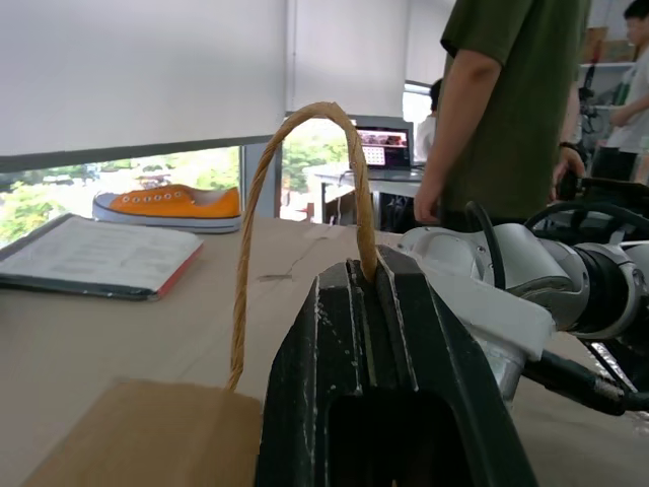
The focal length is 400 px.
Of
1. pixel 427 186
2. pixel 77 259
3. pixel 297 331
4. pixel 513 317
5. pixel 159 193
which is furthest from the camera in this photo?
pixel 427 186

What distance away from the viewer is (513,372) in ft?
0.435

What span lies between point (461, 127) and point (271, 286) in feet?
1.922

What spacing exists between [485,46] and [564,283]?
733 millimetres

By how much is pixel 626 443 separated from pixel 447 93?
0.739 meters

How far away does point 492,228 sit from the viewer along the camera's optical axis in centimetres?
22.9

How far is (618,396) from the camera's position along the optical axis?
0.203m

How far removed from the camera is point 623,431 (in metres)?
0.298

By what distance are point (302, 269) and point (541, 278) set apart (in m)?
0.378

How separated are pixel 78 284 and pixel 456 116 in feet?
2.492

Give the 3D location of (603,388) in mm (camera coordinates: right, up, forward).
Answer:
(142, -74, 203)

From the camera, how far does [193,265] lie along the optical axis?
570 millimetres

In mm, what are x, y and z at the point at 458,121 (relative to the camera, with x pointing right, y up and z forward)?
(286, 261, 857)

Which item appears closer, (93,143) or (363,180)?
(363,180)

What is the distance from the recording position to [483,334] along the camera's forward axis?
0.132 metres

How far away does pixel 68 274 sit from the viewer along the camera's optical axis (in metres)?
0.472

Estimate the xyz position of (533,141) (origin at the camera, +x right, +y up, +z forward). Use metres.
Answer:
(0.464, 0.227, 0.889)

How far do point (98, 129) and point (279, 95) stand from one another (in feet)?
2.577

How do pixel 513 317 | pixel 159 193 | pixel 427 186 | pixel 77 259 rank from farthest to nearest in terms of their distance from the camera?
pixel 427 186 → pixel 159 193 → pixel 77 259 → pixel 513 317

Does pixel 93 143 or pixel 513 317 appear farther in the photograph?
pixel 93 143

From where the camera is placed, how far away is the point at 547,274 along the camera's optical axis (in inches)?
8.92

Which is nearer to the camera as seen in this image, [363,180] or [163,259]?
[363,180]

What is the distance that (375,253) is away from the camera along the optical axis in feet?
0.269
